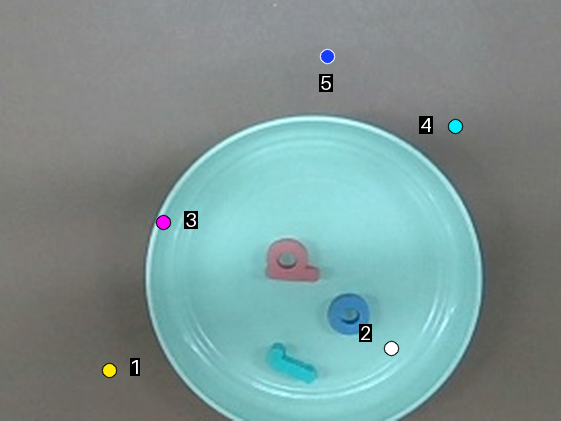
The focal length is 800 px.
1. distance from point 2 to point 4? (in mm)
141
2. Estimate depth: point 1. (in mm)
514
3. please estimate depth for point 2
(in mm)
501
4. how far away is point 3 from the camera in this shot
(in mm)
473
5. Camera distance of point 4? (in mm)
485
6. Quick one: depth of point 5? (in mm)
477
